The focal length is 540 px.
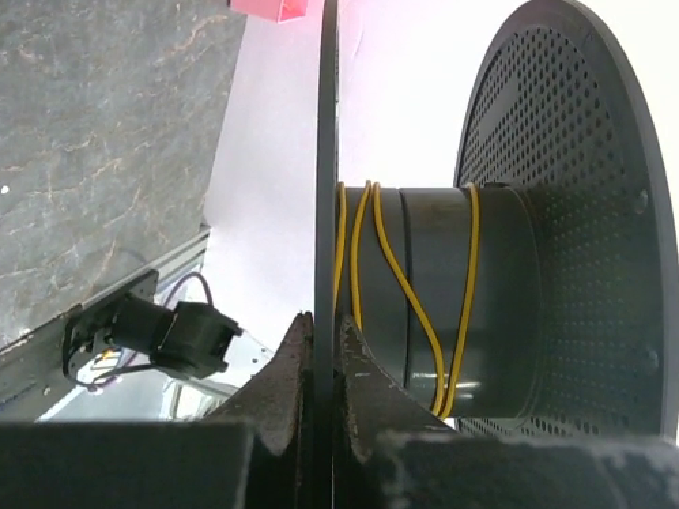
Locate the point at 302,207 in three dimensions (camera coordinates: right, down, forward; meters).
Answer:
(-0.062, -0.079, 0.901)

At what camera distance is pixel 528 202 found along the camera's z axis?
0.531ft

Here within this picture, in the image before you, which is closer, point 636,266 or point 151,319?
point 636,266

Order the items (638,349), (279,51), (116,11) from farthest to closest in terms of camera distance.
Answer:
(279,51)
(116,11)
(638,349)

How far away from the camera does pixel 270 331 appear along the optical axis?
980 mm

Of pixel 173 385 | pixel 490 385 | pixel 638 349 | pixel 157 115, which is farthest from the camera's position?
pixel 173 385

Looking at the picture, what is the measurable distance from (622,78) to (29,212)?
45.5 cm

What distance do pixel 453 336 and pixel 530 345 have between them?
0.073 feet

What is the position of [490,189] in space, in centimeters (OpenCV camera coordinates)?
(5.1, -2.2, 18.0)

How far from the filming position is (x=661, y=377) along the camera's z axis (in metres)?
0.098

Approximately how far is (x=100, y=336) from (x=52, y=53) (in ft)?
1.082

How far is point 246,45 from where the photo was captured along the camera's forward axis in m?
0.831

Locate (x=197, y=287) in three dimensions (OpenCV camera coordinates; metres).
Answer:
(-0.255, 0.060, 0.958)

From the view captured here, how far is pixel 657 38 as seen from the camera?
0.768m

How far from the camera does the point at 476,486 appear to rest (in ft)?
0.103

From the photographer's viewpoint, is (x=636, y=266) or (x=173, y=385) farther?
(x=173, y=385)

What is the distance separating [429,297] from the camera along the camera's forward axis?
6.51 inches

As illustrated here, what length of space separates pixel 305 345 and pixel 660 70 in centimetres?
86.9

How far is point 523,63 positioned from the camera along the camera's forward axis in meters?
0.159

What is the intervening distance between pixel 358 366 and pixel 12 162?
403 mm

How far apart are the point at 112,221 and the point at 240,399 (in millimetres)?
554

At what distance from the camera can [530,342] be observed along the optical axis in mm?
158

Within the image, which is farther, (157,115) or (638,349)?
(157,115)
